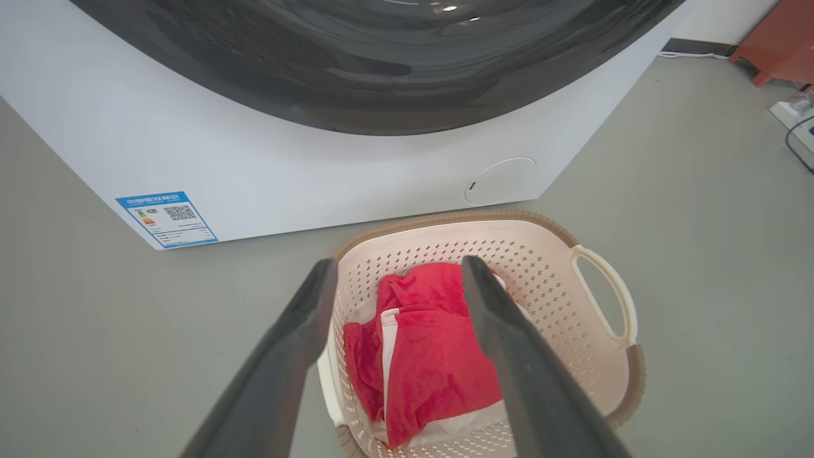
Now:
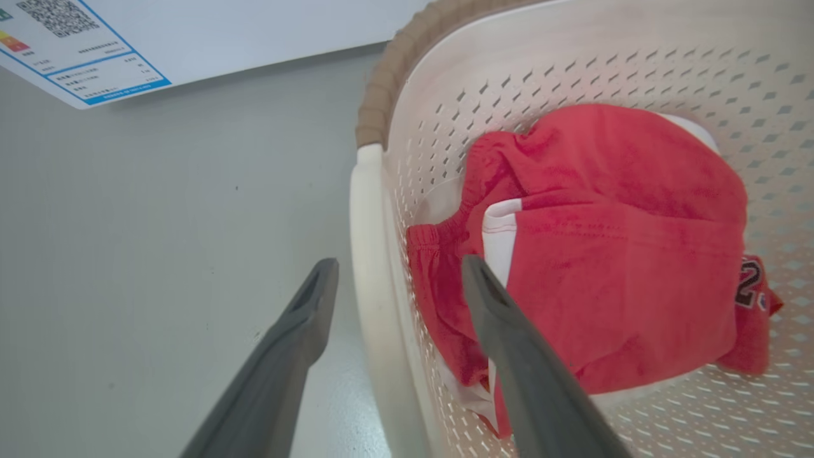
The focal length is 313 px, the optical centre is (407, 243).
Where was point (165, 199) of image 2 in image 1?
[201, 309]
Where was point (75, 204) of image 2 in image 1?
[137, 311]
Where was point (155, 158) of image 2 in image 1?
[198, 283]
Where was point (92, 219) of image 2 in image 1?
[147, 321]
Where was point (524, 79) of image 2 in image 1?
[406, 252]
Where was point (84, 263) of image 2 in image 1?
[136, 350]
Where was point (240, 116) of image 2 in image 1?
[256, 259]
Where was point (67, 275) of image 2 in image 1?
[121, 359]
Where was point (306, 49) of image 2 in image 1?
[301, 226]
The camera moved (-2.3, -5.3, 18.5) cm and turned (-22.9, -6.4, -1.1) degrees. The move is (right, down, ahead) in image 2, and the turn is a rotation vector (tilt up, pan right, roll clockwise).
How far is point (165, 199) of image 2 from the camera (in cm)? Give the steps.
Same point in image 1: (201, 309)
Lens distortion: small
Corrected for the turn = (201, 309) rotated by (22.9, 6.4, 1.1) degrees = (248, 178)
Shift in x = 248 - 165 = 83 px
Pixels from centre = 248 - 407 = -159 px
Depth = (focal length * move right - pixels from centre * move ahead) / shift = (313 * (-2.3) - (-159) * 18.5) / 83 = (-719.9 - (-2941.5)) / 83 = 2221.6 / 83 = 26.8 cm
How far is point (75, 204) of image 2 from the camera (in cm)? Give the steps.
Same point in image 1: (137, 311)
Lens distortion: too large to triangulate
Depth by eye ≈ 26.1 cm
